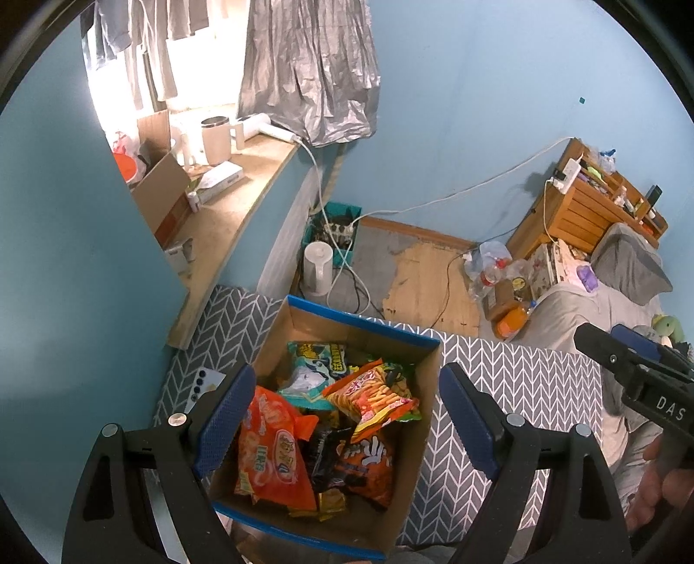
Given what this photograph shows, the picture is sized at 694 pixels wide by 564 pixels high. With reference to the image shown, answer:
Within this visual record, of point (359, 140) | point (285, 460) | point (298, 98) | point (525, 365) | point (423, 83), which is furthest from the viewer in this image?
point (359, 140)

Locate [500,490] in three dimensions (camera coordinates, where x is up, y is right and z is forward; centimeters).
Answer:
(-4.9, 3.8, 4.3)

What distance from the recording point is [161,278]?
339mm

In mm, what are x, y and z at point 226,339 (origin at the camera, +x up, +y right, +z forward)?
(-83, -209, 427)

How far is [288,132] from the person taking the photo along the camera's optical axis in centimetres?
71.1

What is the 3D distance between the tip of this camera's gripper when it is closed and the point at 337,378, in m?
0.22

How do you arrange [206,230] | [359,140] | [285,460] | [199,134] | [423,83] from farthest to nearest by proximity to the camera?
[359,140] > [423,83] > [199,134] > [206,230] > [285,460]

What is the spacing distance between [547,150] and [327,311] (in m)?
1.34

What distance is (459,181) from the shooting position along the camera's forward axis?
1191 millimetres

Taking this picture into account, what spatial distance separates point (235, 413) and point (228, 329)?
390 mm

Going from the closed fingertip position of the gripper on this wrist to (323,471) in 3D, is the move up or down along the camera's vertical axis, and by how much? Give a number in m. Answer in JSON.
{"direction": "down", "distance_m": 0.178}

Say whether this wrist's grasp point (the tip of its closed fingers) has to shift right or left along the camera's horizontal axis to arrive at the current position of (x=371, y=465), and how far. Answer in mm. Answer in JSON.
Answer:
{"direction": "right", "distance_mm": 32}

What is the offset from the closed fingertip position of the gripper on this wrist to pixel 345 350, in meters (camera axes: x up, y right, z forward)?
(-0.062, -0.001, 0.309)

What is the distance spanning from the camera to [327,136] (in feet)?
2.60

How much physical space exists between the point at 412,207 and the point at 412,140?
411 mm

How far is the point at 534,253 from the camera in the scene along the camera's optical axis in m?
1.17

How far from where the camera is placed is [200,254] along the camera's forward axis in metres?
0.47

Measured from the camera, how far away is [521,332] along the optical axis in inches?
45.25

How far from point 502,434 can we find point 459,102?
48.66 inches

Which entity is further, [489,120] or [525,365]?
[489,120]

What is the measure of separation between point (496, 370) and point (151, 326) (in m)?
0.61

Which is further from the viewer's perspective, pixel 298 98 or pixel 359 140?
pixel 359 140

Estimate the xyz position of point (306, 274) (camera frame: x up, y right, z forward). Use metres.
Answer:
(0.079, -0.176, 1.188)

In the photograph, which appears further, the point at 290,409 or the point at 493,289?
the point at 493,289

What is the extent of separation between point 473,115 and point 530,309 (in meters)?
0.93

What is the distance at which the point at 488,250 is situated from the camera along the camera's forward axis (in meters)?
1.37

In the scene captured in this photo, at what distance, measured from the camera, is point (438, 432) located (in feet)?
1.24
